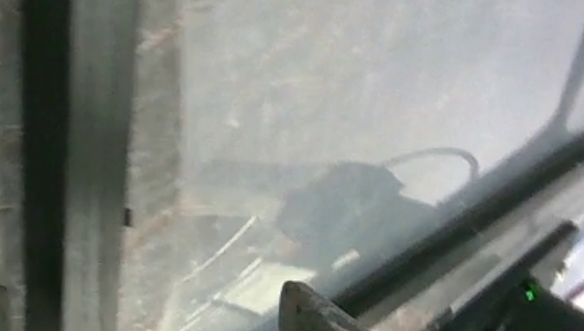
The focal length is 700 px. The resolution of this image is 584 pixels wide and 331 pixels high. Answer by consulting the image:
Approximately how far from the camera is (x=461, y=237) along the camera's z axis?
350mm

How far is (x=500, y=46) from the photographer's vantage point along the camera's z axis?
294mm

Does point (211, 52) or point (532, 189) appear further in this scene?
point (532, 189)

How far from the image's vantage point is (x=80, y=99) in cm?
11.8

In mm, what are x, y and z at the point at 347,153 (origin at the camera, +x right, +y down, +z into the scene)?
(17, -4, 237)

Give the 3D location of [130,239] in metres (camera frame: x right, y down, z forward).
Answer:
(-0.040, 0.018, 0.167)

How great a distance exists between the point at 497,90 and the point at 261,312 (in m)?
0.144

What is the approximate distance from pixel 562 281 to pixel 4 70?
62.7cm

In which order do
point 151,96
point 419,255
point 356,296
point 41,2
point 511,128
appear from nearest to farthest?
point 41,2
point 151,96
point 356,296
point 419,255
point 511,128

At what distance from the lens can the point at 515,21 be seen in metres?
0.294

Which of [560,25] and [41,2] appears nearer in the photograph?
[41,2]

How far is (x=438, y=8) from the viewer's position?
0.238 meters

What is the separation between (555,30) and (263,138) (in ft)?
0.631

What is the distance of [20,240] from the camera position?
5.44 inches

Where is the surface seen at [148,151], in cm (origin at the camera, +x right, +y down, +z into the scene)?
(-3.3, -0.3, 15.8)

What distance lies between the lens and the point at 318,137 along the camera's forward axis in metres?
0.217

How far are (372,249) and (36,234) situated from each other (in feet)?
0.584

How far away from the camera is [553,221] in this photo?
52.7cm

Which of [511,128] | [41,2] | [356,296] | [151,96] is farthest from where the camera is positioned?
[511,128]

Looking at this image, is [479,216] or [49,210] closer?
[49,210]

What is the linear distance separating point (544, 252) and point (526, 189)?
126 mm

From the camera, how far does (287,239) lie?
0.232 m
